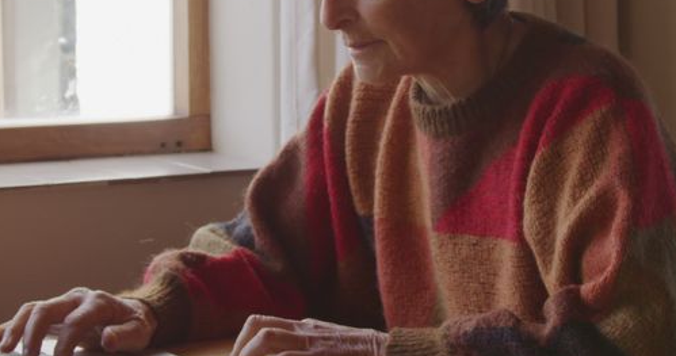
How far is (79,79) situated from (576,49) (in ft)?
3.58

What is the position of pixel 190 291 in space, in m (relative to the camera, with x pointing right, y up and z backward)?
(-0.16, -0.12, -1.57)

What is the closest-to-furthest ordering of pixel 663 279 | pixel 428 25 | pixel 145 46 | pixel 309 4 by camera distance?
pixel 663 279 → pixel 428 25 → pixel 309 4 → pixel 145 46

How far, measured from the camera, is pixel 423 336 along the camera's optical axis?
1.31 meters

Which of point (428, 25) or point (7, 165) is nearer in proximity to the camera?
point (428, 25)

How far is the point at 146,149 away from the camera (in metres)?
2.32

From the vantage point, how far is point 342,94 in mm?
1740

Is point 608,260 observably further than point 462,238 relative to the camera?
No

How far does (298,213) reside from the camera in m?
1.72

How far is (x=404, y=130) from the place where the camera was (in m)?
1.66

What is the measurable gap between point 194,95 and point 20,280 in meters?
0.50

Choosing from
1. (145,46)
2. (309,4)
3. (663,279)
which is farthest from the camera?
(145,46)

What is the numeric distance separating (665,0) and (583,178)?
0.92 m

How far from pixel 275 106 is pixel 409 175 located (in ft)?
1.95

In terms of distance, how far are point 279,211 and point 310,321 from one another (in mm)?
358

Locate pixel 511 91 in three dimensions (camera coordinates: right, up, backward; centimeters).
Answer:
(18, 9, -152)

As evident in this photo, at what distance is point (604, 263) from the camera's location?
4.22 ft

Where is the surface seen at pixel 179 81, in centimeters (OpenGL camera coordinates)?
(-25, 15, -238)

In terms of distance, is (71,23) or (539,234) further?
(71,23)

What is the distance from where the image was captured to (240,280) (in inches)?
64.1

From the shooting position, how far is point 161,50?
2.40 metres

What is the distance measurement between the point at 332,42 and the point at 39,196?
0.45 metres

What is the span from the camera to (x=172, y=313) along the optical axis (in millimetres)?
1541
